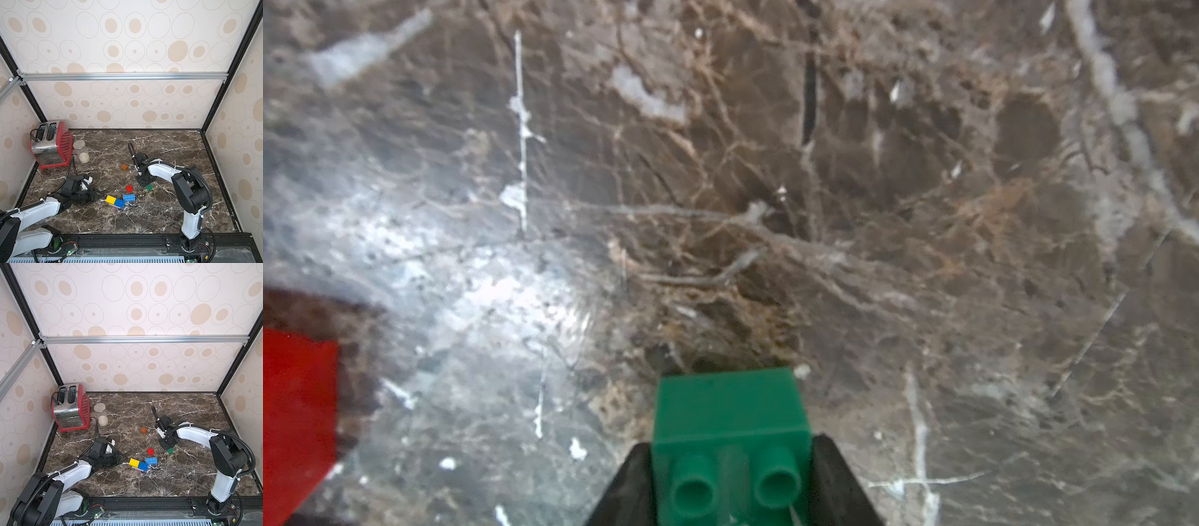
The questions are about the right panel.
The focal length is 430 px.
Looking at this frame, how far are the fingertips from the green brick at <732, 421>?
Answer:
16 mm from the fingertips.
